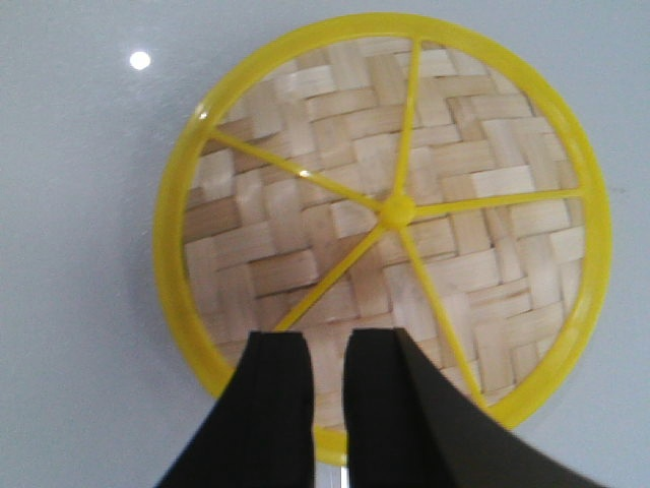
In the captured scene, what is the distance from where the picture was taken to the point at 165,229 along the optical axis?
234 millimetres

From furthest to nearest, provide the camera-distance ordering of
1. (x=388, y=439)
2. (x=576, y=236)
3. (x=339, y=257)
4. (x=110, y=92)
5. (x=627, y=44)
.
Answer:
(x=627, y=44), (x=110, y=92), (x=576, y=236), (x=339, y=257), (x=388, y=439)

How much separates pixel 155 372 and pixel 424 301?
132 mm

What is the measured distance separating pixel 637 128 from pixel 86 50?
0.303 meters

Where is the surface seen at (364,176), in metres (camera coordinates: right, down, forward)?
(0.019, -0.025, 0.225)

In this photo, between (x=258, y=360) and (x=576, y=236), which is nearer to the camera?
(x=258, y=360)

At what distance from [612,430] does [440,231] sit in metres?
0.139

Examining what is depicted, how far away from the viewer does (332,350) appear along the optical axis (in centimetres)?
22.0

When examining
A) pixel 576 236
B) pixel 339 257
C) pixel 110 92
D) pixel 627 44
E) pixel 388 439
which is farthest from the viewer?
pixel 627 44

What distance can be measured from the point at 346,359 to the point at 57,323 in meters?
0.191

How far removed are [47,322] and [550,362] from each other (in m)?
0.239

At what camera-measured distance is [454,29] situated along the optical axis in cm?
26.1

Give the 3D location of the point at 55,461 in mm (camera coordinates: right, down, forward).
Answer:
(-124, 106, 234)

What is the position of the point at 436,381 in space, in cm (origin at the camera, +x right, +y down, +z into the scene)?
(2.1, 2.8, 9.3)

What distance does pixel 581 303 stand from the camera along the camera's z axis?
23.7 cm

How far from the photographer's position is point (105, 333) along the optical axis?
24.5 cm

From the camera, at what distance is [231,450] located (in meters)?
0.077

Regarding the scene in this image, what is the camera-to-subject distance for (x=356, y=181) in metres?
0.225

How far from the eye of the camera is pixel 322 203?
0.224 m

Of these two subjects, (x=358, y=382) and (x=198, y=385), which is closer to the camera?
(x=358, y=382)

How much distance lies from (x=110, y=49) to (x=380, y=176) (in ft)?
0.533

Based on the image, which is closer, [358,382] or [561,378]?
[358,382]

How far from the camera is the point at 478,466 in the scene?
0.070 meters
